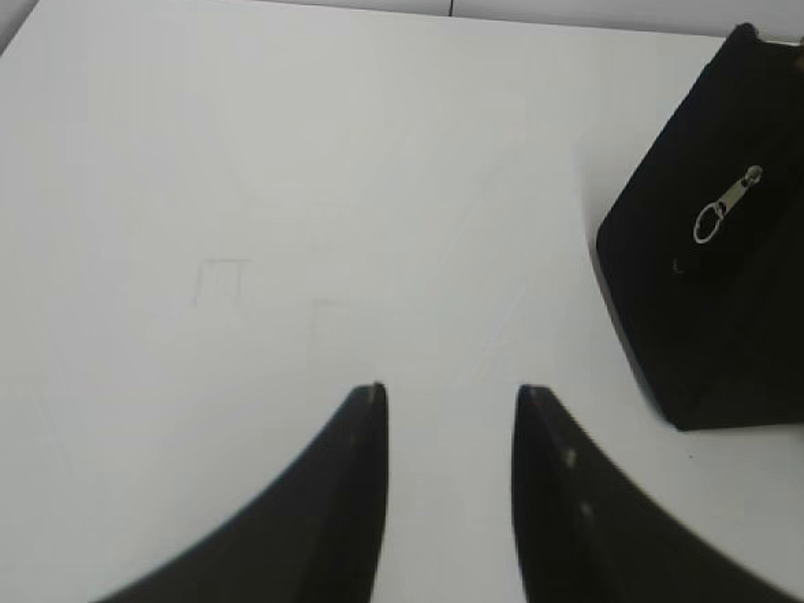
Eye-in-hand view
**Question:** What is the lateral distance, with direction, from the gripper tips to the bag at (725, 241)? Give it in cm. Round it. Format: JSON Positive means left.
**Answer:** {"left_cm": -14}

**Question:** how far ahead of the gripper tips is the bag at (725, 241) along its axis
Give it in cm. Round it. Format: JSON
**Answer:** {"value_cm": 22}

